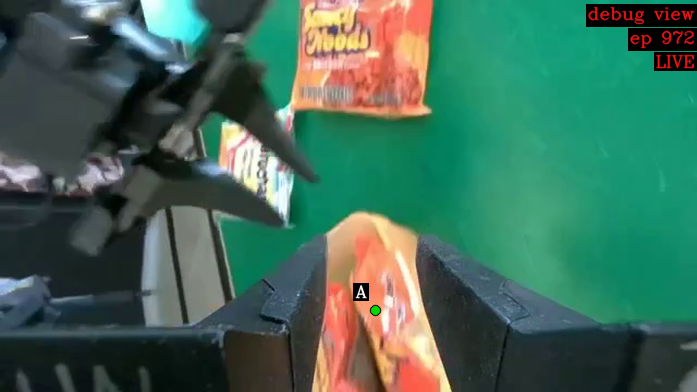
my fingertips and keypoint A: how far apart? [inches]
4.8
